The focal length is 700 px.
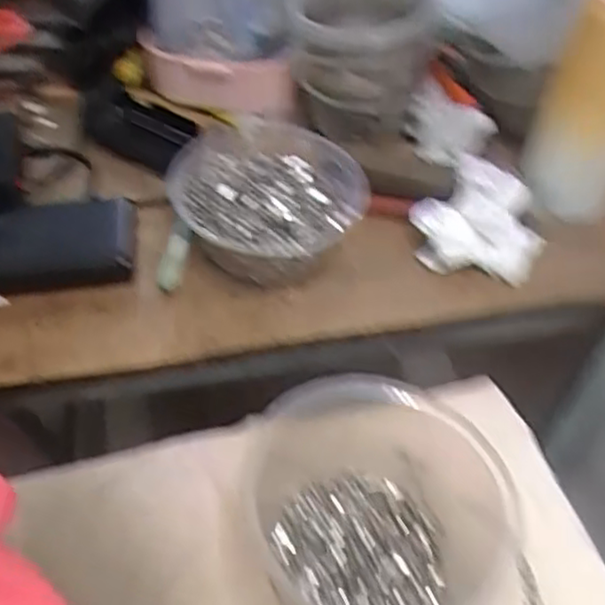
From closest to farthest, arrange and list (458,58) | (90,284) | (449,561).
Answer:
1. (449,561)
2. (90,284)
3. (458,58)

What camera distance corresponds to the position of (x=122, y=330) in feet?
1.573

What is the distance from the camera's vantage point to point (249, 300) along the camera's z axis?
0.512 meters

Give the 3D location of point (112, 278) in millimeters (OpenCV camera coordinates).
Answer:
(-142, -18, 516)

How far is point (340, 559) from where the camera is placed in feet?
1.326

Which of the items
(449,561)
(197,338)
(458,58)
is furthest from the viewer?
(458,58)

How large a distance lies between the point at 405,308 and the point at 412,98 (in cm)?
20.8

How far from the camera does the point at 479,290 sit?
528 millimetres

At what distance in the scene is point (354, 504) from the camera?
43.2 centimetres

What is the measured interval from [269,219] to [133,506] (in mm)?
210

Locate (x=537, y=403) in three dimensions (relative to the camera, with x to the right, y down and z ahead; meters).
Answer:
(0.213, 0.092, 0.637)

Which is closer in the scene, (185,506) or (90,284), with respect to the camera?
(185,506)

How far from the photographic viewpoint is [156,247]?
533mm

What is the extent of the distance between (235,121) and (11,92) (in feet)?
0.712

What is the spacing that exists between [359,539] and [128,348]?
19.3 cm

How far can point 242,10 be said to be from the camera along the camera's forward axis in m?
0.703

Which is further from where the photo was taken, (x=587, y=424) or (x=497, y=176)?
(x=587, y=424)

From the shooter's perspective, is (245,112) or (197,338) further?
(245,112)

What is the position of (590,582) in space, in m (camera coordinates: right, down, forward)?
(0.168, 0.164, 0.411)

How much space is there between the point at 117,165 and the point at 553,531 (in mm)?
458

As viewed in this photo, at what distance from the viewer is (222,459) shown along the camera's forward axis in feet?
1.480

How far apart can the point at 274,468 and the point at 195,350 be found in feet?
0.308

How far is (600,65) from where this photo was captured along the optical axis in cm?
54.0
